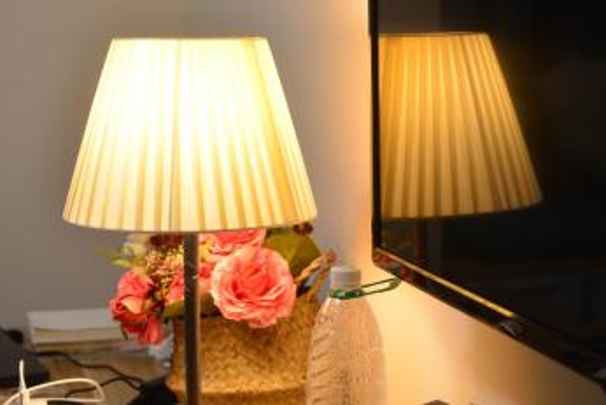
Compared to 0.36 m, is the table lamp at (188, 153) wider?

no

How far do you reckon the lamp pole at (191, 316) is from the artificial flower arrangement at (223, 277)? (Unit: m)

The distance is about 0.1 m.

Before the grasp: does the plastic water bottle fit within a 0.06 m grip aperture?

no

Could you work out the distance between the plastic water bottle at (345, 349) and the table lamp at (188, 153)? (Unit: m)

Approximately 0.3 m.

